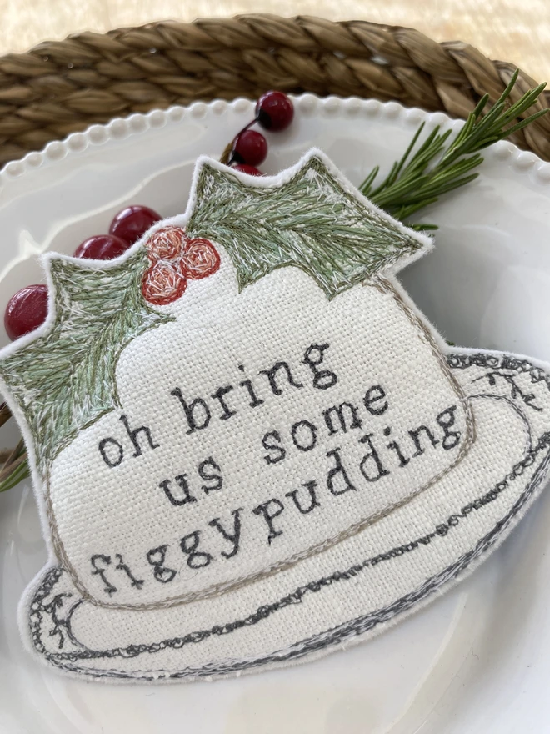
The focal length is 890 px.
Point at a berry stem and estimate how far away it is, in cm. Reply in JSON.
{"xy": [231, 145], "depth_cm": 18.3}
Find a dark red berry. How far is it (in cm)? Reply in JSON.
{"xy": [26, 310], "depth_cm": 16.5}
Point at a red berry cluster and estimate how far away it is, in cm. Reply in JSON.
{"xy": [92, 249], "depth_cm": 17.0}
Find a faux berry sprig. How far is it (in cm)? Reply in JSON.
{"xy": [253, 139], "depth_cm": 18.2}
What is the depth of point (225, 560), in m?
0.154
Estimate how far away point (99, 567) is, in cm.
15.2
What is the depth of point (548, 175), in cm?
16.9
